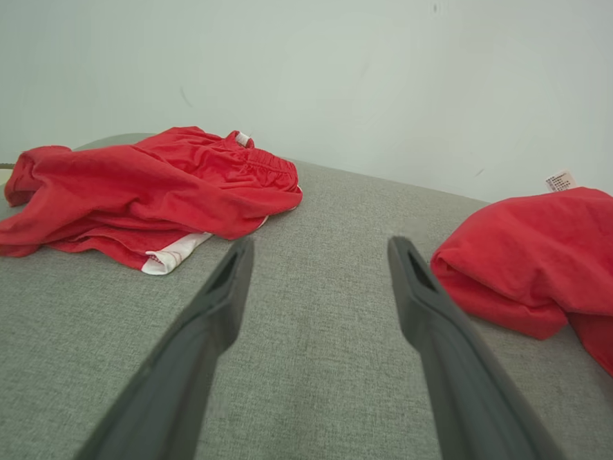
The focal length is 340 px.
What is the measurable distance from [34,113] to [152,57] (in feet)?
0.88

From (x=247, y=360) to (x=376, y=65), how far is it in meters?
0.51

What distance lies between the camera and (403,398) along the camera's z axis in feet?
0.64

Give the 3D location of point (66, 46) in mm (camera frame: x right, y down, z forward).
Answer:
(-415, -317, 562)

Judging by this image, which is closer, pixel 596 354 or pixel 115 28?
pixel 596 354

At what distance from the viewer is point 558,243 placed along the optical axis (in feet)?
0.77

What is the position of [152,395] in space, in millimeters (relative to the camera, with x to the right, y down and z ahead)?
(-28, 30, 62)

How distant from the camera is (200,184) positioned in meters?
0.25

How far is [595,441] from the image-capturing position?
0.19 m

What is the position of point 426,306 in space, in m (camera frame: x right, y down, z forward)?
(0.027, 0.018, 0.078)

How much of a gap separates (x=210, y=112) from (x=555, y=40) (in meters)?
0.58

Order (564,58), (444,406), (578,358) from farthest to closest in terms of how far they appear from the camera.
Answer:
(564,58) → (578,358) → (444,406)

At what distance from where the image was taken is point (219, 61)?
55.6 cm

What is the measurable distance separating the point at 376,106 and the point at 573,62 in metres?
0.32

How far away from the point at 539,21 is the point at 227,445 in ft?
2.18

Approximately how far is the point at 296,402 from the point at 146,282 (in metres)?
0.12

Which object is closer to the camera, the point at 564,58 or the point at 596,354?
the point at 596,354

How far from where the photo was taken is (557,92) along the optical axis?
0.53 m

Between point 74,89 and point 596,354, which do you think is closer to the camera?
point 596,354

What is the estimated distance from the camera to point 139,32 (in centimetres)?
54.4

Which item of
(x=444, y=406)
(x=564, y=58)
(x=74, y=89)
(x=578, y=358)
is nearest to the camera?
(x=444, y=406)

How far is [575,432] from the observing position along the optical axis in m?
0.19

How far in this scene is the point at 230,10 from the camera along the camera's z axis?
0.52 meters
